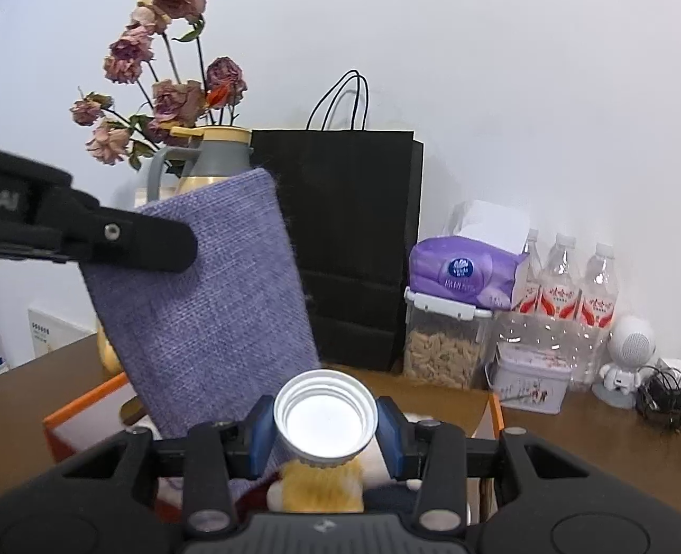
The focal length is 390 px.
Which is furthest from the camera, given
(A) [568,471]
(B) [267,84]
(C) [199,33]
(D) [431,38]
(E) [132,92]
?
(E) [132,92]

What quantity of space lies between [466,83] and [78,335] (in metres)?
1.12

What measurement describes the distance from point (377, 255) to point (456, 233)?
0.11 metres

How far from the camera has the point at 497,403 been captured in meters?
0.33

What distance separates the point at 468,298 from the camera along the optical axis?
453mm

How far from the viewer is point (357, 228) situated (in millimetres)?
519

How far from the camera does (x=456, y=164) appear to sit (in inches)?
22.11

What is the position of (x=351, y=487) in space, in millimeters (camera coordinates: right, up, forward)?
(7, -127, 214)

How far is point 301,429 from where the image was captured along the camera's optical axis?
0.13 metres

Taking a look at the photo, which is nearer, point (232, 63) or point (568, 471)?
point (568, 471)

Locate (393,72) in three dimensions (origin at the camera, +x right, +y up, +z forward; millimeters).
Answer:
(85, 327, 565)

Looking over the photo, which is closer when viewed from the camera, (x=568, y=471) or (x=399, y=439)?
(x=568, y=471)

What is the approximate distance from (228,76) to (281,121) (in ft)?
0.59

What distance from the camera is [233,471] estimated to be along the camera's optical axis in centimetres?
8.7

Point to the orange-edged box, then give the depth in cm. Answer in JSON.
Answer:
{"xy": [81, 409], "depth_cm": 25.5}

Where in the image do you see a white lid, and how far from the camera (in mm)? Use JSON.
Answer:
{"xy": [324, 416], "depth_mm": 133}

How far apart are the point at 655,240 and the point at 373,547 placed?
652mm

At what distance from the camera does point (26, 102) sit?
2.954ft

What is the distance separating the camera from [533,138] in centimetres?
51.4

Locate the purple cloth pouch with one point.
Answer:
(209,316)
